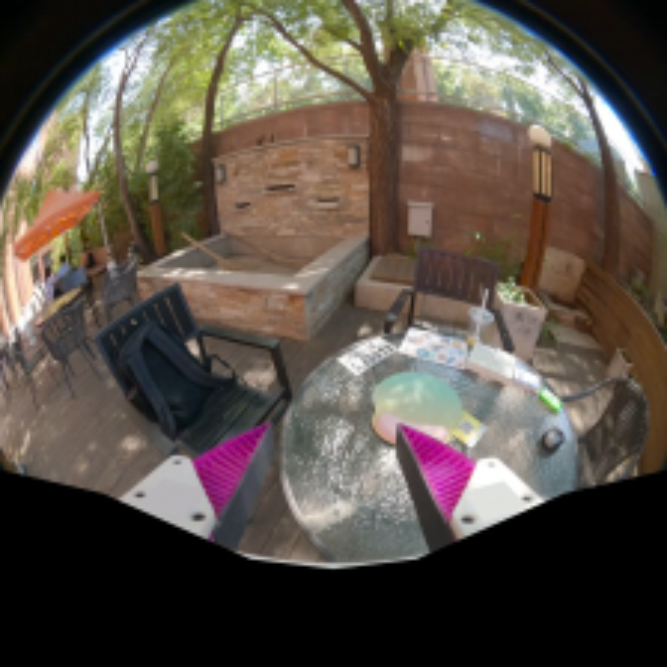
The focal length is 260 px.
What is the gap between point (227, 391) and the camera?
1.068m

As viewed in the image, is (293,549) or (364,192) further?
(364,192)

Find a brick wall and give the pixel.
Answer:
(442,168)

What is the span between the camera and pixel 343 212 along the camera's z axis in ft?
10.570

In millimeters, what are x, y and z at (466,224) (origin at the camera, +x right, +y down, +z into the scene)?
(1766, -1441, 2945)

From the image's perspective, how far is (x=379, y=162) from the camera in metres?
2.594

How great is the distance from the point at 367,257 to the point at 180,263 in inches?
101.22

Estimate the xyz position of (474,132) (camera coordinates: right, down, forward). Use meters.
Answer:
(1.820, -2.581, 2.169)

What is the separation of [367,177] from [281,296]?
2.080m

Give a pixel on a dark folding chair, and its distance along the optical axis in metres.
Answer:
(230,412), 0.972 metres

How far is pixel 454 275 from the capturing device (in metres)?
1.317

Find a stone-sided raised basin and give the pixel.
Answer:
[254, 278]

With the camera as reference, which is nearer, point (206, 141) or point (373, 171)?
point (373, 171)

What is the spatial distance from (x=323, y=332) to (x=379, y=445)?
5.692 ft

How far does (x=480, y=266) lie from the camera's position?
122.3 centimetres

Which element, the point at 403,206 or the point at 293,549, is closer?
the point at 293,549

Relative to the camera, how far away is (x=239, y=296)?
2.100m

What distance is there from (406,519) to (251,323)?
82.07 inches

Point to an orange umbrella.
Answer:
(55, 221)

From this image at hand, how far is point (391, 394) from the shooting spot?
628mm

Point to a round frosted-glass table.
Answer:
[334,418]

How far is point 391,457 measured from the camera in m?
0.486
